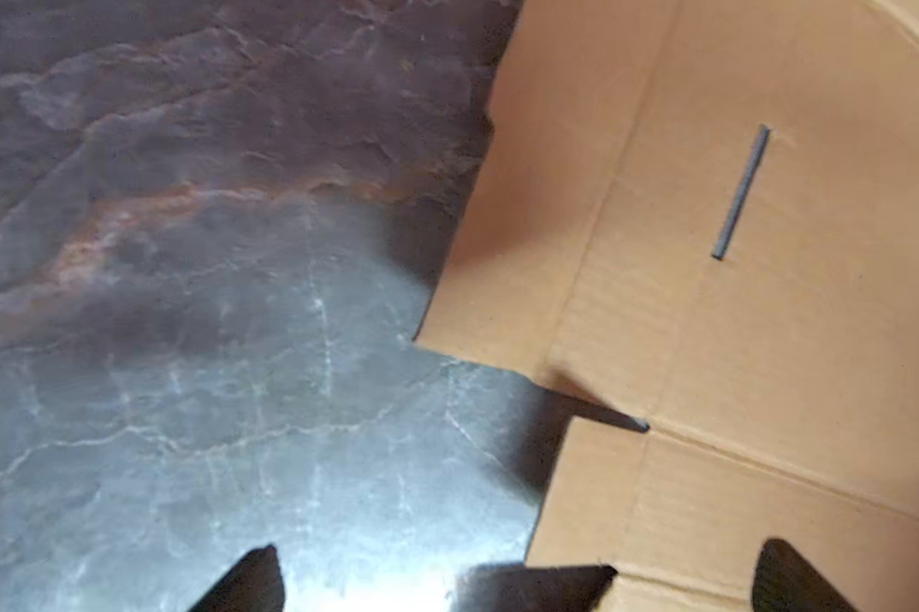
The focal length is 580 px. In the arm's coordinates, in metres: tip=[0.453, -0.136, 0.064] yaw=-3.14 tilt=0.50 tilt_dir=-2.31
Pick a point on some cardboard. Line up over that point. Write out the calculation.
Cardboard: at (800, 242)
Spot straight below the gripper: (434, 437)
Gap right in the picture ~ 0.118 m
Gap up in the picture ~ 0.043 m
Picture right, in the arm's axes = (cos(yaw), sin(yaw)) = (cos(-3.14), sin(-3.14)) = (-1.000, -0.002)
Picture up, in the arm's axes = (-sin(yaw), cos(yaw)) = (0.002, -1.000)
Move = gap right * picture right + gap up * picture up = 0.118 * (-1.000, -0.002) + 0.043 * (0.002, -1.000) = (-0.118, -0.043) m
Target = tip + move = (0.453, -0.136) + (-0.118, -0.043) = (0.335, -0.179) m
Length of the move = sqrt((-0.118)**2 + (-0.043)**2) = 0.126 m
Already lined up (within 0.02 m)? 0.126 >= 0.02, so no
